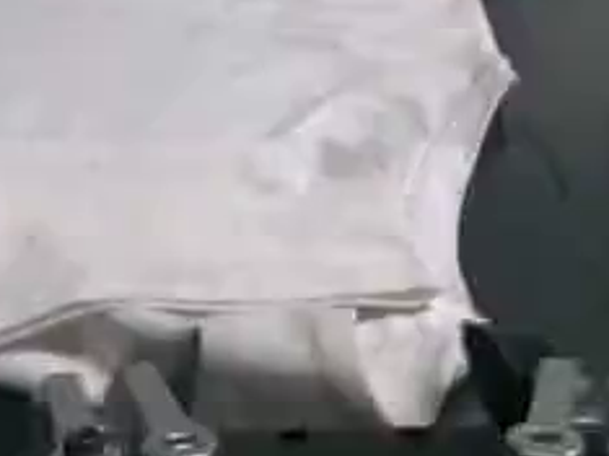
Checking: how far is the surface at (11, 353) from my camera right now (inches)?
10 in

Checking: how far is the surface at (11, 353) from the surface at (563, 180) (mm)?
219 mm

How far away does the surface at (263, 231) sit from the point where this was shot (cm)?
27 cm

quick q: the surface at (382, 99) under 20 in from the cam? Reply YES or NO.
YES

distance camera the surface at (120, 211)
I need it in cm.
28 cm

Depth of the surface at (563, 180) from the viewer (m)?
0.34 m

